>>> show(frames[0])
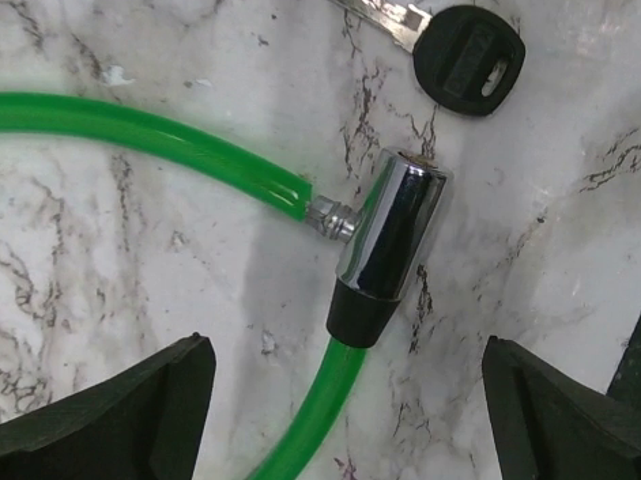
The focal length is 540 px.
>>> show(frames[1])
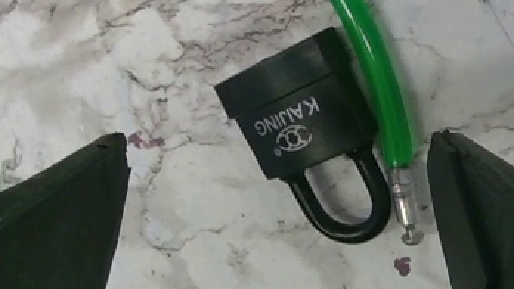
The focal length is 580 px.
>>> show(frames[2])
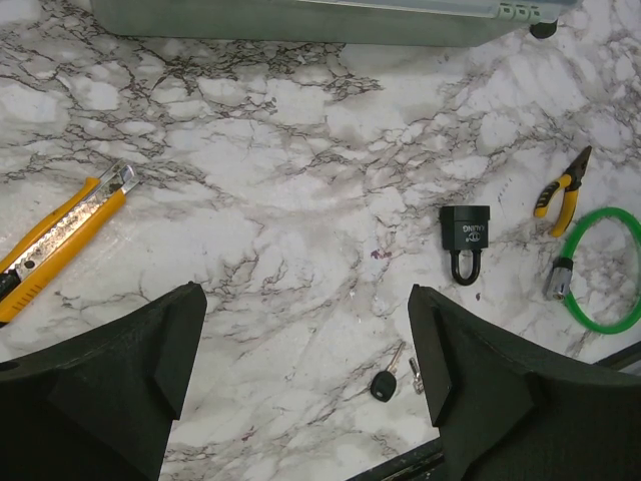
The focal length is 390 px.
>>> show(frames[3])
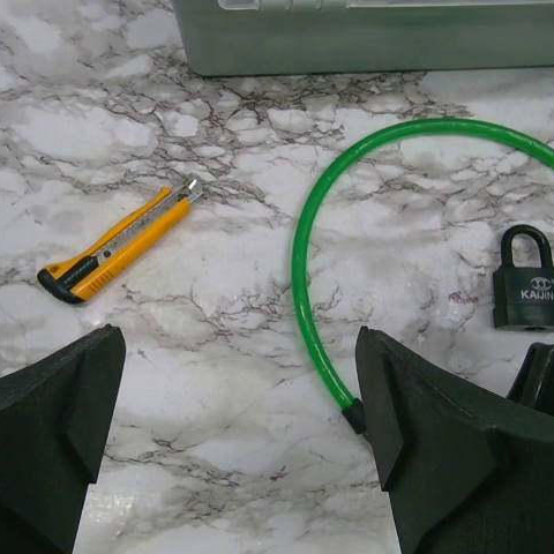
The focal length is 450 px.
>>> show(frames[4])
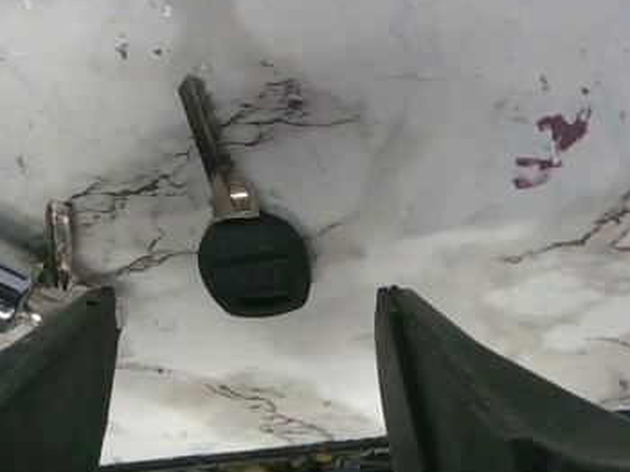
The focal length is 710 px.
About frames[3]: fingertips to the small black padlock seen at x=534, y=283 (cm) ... 30
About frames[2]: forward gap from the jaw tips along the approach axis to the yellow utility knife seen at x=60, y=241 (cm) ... 9
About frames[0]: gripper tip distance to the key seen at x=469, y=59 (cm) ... 9
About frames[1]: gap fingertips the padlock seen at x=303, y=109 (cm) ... 8
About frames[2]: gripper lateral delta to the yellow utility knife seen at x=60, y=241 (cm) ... 17 left
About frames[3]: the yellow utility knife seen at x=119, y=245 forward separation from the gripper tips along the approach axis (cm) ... 16
